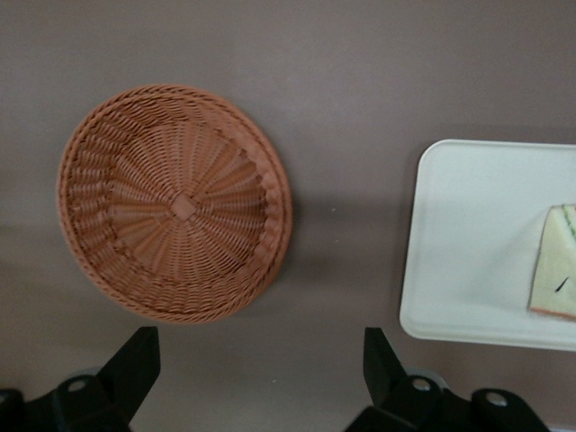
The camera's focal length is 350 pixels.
Q: What depth would a depth sensor at the camera report for pixel (553, 147)? In inches, please. Digits only.
A: 16.4
Q: Taking depth into account, what's the distance between pixel (516, 282) and pixel (384, 121)? In inches, please. Digits only.
A: 10.7
Q: Not the pixel distance, the real one: how far is pixel (553, 147) from pixel (456, 255)? In inches, please. Digits only.
A: 6.7
Q: Between pixel (544, 235) and pixel (517, 321), what's the distance? In inches, please. Digits only.
A: 4.8
Q: If I'm looking through this camera, how far away is pixel (456, 255)? In inches, please. Digits only.
A: 17.9
Q: Check whether the distance from the camera to pixel (516, 282) exceeds 9 inches.
A: Yes.
